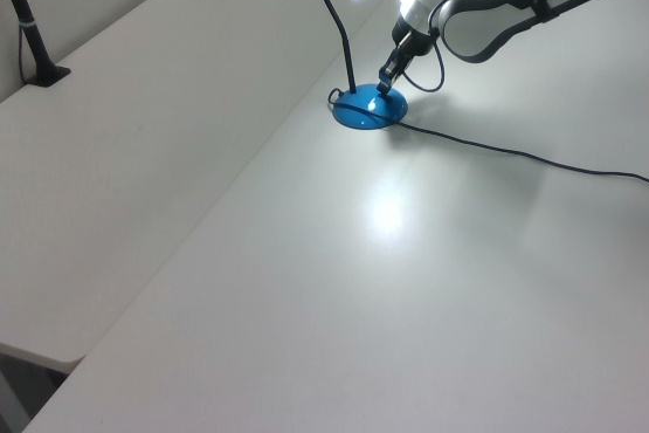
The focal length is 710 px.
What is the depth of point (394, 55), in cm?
120.1
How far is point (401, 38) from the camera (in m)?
1.177
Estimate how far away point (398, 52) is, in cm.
119.5
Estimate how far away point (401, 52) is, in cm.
119.2
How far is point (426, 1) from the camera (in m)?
1.107
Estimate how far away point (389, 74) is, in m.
1.201
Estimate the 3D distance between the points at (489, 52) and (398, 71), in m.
0.262
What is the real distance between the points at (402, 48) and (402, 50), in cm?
0.5
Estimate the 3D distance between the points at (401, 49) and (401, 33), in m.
0.029
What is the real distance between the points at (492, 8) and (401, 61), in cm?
25.7
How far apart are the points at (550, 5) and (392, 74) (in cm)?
33.4
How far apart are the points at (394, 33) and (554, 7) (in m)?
0.321
